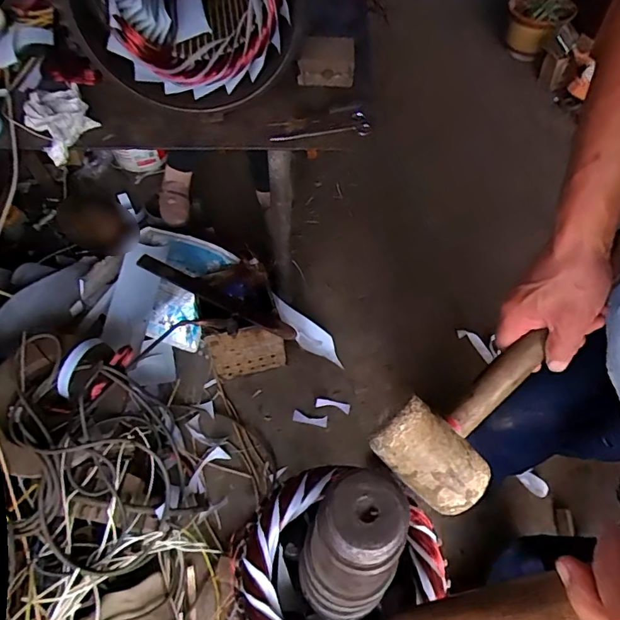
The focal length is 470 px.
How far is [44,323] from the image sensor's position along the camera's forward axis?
4.051 ft

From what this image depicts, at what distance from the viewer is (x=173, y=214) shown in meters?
1.395

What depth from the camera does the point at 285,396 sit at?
1.253 m

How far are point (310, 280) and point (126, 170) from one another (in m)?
0.895

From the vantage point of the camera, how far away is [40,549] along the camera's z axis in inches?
37.04

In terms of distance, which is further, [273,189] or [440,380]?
[440,380]

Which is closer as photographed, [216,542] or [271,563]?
[271,563]

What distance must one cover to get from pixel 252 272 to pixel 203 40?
53.6 cm

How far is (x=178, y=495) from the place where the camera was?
110.5cm

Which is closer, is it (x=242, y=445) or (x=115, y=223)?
(x=242, y=445)

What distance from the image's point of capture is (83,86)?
0.916 meters

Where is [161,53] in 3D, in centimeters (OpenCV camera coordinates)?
(-26.0, -44.9, 82.5)

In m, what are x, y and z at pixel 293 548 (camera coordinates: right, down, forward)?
(-0.017, 0.259, 0.512)

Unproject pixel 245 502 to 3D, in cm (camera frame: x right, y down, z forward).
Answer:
(-15.4, 45.8, 111.8)

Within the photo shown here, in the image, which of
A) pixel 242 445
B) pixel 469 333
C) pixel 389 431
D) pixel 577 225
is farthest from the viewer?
pixel 469 333

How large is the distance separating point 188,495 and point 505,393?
2.937 feet

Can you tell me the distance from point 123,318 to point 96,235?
46.8 cm

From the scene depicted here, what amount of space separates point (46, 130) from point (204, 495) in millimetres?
841

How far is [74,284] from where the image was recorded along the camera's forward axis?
1317mm

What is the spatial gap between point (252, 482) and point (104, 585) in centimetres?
36.2

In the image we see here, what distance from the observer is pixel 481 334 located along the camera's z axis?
1.341 m

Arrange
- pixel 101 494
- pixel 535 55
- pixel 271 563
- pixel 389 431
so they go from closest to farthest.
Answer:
pixel 389 431, pixel 271 563, pixel 101 494, pixel 535 55

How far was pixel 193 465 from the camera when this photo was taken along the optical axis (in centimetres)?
115.3
